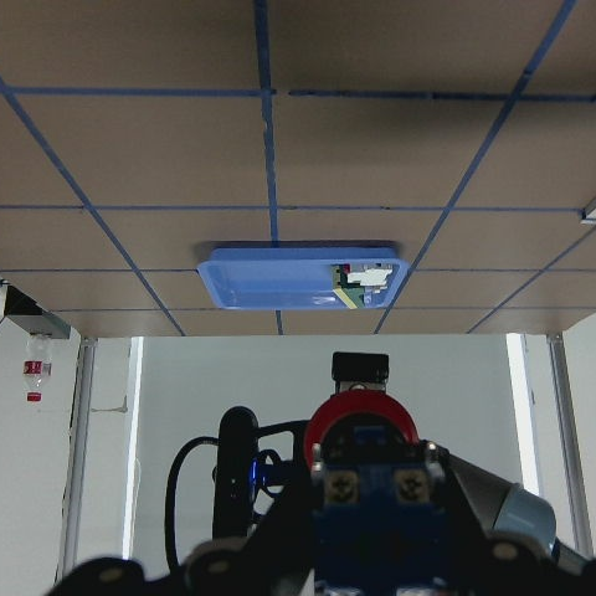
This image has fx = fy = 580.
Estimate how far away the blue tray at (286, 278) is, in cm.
96.5
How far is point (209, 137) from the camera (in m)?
0.608
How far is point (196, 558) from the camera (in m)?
0.109
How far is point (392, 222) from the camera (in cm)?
82.4
